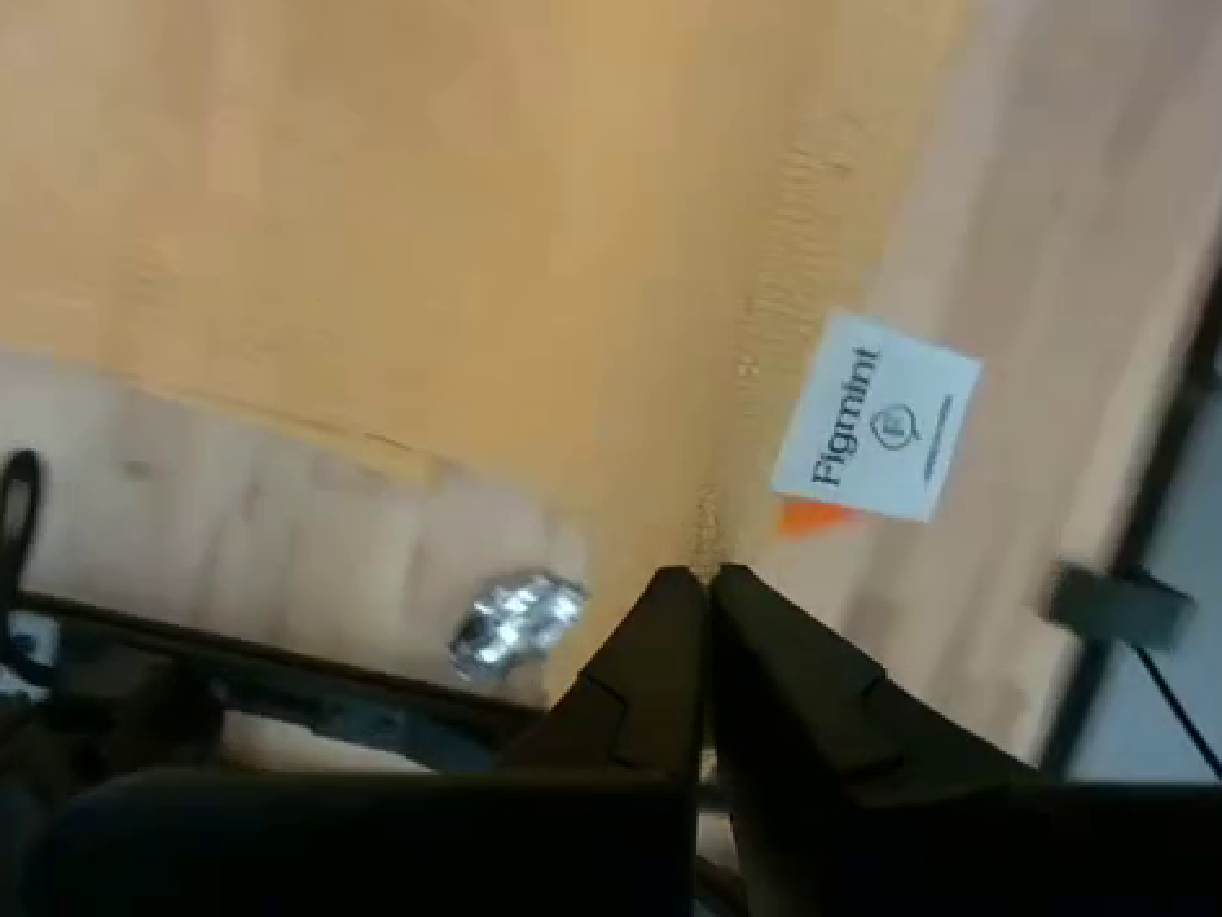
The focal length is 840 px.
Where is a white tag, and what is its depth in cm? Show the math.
Location: (866, 454)
Edges: (849, 506), (904, 336)
Size in the image = √((904 - 849)² + (506 - 336)²) = 179 px
True size ≈ 7.0 cm
Distance from the camera = focal length × true size / size in the image = 840 × 7.0 / 179 = 32.8 cm
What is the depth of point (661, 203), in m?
0.318
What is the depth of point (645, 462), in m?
0.335
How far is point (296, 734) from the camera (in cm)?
34.1
